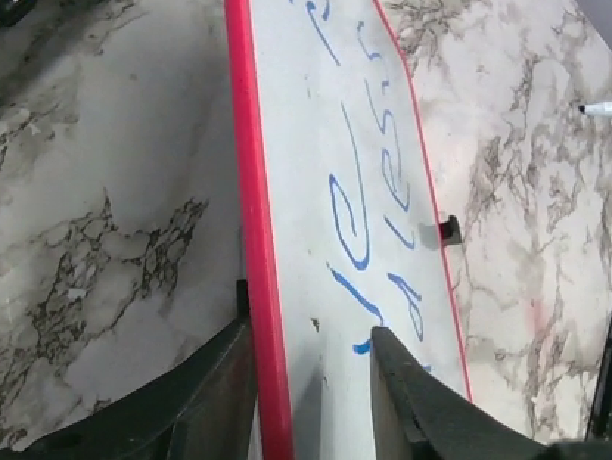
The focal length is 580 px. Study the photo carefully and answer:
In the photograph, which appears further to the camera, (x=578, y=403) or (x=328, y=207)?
(x=578, y=403)

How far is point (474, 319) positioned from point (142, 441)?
401 millimetres

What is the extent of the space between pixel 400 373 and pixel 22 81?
0.28 meters

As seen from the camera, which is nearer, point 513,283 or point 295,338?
point 295,338

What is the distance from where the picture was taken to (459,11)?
55.1cm

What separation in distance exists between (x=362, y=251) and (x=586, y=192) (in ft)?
1.53

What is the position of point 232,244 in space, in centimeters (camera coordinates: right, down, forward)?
(-4.3, 0.9, 34.3)

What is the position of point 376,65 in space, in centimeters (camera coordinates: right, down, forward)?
(4.0, -9.3, 33.2)

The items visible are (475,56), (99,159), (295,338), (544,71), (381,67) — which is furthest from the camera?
(544,71)

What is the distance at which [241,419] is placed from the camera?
0.393 feet

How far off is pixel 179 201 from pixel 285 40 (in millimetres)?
162

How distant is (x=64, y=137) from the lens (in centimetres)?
30.7

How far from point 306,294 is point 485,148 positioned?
15.78 inches

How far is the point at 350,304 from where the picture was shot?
192 mm

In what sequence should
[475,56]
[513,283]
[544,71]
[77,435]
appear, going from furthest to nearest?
[544,71], [475,56], [513,283], [77,435]

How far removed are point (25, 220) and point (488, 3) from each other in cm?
49.1

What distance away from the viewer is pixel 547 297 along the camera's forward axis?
504 millimetres

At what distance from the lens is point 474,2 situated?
569mm

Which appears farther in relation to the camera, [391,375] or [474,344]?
[474,344]

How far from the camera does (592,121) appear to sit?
641 mm

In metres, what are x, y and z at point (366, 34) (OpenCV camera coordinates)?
(0.034, -0.107, 0.325)

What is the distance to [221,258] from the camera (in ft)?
1.10

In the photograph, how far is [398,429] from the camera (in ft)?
0.26
